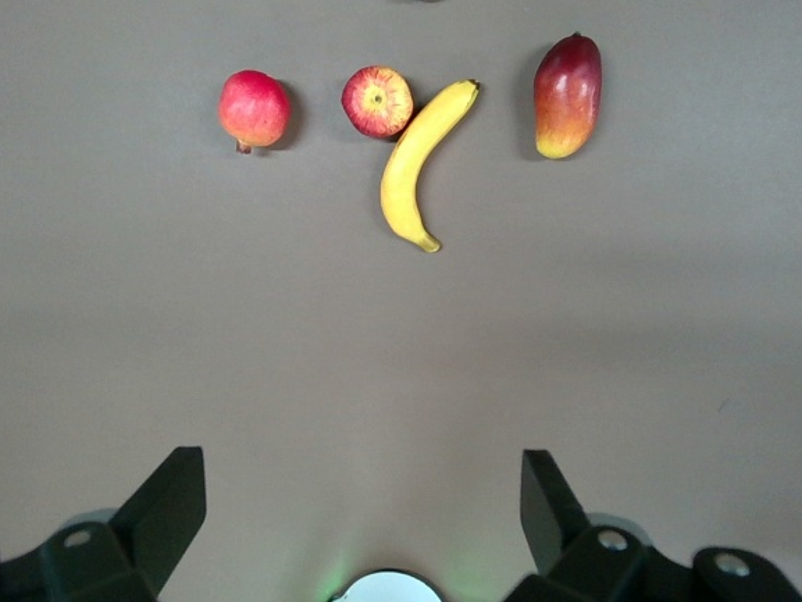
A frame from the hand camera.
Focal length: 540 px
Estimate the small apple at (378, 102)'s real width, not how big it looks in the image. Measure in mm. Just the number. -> 68
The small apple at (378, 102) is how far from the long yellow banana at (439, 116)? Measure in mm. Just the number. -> 67
